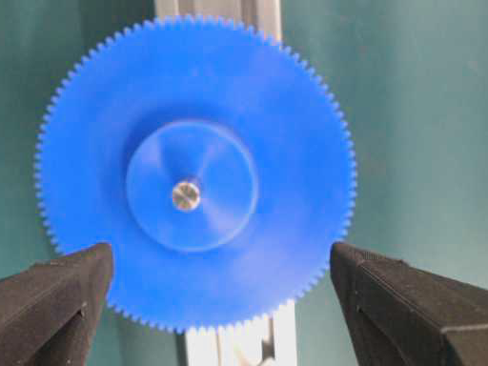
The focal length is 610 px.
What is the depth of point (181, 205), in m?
0.26
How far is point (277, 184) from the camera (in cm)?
28.6
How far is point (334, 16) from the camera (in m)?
0.32
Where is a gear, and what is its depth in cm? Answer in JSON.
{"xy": [258, 144], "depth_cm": 28.3}
